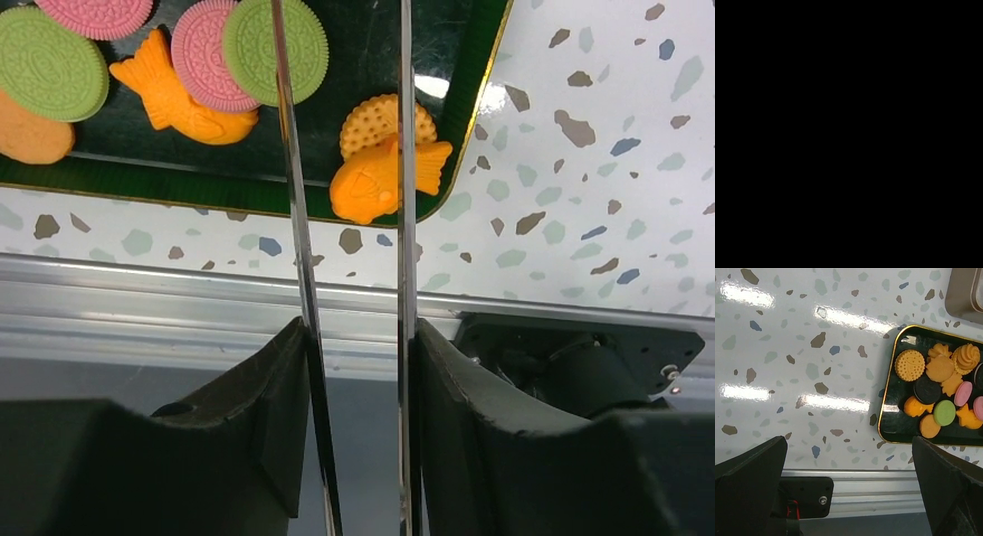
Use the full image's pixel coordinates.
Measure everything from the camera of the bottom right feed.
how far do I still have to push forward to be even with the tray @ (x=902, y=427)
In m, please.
I'd say 0.134m.
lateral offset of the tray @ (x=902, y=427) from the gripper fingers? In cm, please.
My estimate is 8.0cm right.
